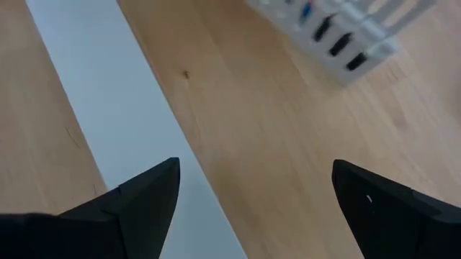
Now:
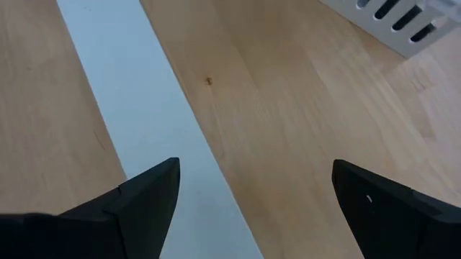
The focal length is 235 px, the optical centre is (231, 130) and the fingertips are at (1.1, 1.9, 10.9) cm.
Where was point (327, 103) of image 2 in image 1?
[307, 99]
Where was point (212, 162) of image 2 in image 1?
[190, 157]
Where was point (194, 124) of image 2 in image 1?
[171, 118]
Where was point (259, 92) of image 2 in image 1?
[238, 88]
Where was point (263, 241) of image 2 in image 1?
[247, 240]
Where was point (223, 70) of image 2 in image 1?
[201, 63]
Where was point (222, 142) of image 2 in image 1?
[200, 137]
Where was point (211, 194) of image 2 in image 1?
[190, 190]
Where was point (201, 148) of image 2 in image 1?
[178, 142]
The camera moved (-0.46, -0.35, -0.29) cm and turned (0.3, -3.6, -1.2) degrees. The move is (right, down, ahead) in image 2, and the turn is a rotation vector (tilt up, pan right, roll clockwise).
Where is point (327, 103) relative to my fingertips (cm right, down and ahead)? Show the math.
Match in image 1: (307, 99)
Lens distortion: small
With the camera's turn undone = (307, 99) rotated by (-0.3, 3.6, 1.2) degrees = (324, 101)
Shift in x = 324 - 327 = -3 px, too small to triangulate
Estimated depth ~ 17.7 cm
Right of the camera = (x - centre x) * depth / focal length = (327 - 231) * 17.7 / 235 = 7.2 cm
Down from the camera = (y - centre y) * depth / focal length = (103 - 130) * 17.7 / 235 = -2.0 cm
Offset = (right, down, depth) - fingertips = (7.2, -2.0, 17.7) - (1.1, 1.9, 10.9) = (6.1, -3.9, 6.8) cm
Would the fingertips close on that exact spot? no
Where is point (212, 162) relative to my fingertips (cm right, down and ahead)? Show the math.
Match in image 1: (190, 157)
Lens distortion: small
With the camera's turn undone = (190, 157) rotated by (-0.3, 3.6, 1.2) degrees = (204, 157)
Shift in x = 204 - 212 = -8 px, too small to triangulate
Estimated depth ~ 16.0 cm
Right of the camera = (x - centre x) * depth / focal length = (212 - 231) * 16.0 / 235 = -1.3 cm
Down from the camera = (y - centre y) * depth / focal length = (162 - 130) * 16.0 / 235 = 2.2 cm
Offset = (right, down, depth) - fingertips = (-1.3, 2.2, 16.0) - (1.1, 1.9, 10.9) = (-2.4, 0.3, 5.1) cm
Would the fingertips close on that exact spot? no
